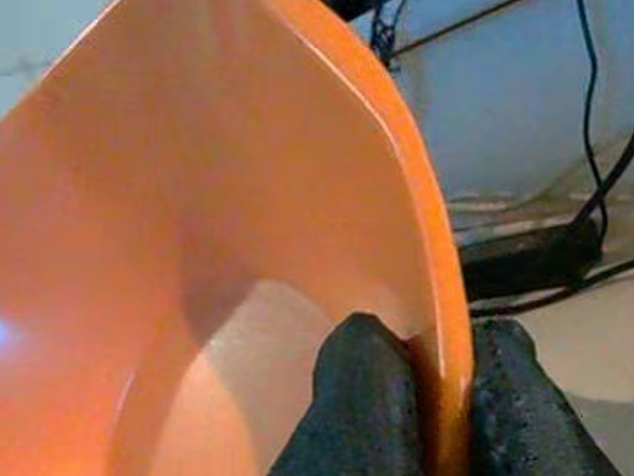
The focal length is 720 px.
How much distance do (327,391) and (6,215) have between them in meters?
0.174

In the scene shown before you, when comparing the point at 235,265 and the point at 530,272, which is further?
the point at 530,272

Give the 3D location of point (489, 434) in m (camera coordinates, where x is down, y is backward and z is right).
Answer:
(0.020, -0.069, 0.017)

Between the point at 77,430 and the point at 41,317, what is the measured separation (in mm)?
37

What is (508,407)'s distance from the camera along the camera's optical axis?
0.070 metres

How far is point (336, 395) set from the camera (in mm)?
74

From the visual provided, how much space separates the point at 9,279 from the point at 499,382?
0.189 m

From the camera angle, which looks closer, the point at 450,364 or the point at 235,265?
the point at 450,364

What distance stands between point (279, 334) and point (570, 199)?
0.391 m

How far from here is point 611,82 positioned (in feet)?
1.477

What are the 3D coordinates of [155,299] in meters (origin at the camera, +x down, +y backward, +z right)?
(0.018, -0.207, -0.046)

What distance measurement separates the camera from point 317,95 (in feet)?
0.380

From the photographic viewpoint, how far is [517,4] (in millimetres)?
483

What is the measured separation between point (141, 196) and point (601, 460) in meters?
0.157

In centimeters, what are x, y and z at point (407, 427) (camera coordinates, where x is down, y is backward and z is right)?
(1.9, -7.1, 0.9)

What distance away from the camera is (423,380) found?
81mm

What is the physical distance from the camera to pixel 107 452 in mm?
208

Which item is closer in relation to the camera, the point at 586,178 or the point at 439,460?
the point at 439,460

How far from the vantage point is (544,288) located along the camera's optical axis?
19.46 inches

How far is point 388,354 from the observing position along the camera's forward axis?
0.080 metres

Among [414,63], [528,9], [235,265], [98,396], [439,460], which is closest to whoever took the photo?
[439,460]

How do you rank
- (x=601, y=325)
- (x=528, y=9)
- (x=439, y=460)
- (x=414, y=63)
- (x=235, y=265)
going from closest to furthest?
(x=439, y=460), (x=235, y=265), (x=601, y=325), (x=528, y=9), (x=414, y=63)

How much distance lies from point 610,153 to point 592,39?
7.5cm
